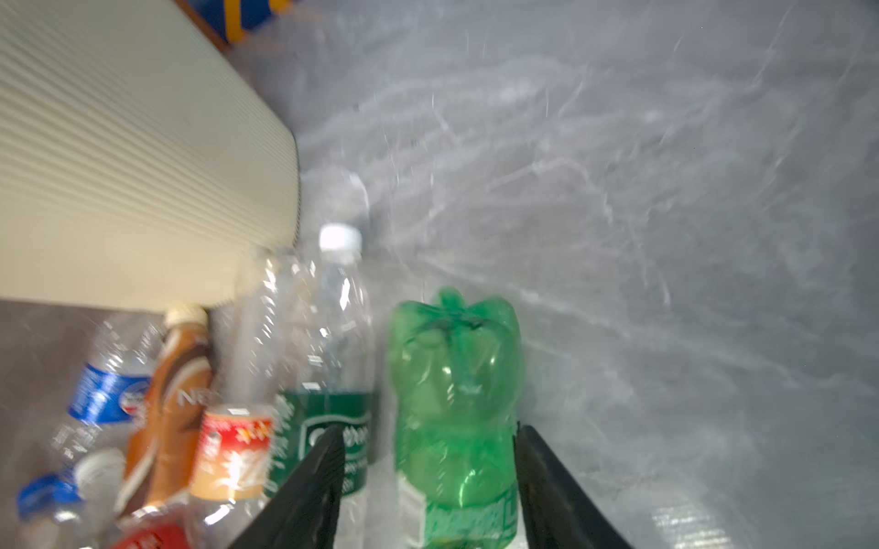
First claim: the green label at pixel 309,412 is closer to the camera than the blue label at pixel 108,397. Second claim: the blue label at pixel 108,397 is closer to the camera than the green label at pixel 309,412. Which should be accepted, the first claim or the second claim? the first claim
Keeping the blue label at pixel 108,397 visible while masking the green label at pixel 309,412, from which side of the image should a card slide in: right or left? right
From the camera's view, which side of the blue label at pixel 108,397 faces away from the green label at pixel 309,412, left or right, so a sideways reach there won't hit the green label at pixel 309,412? left
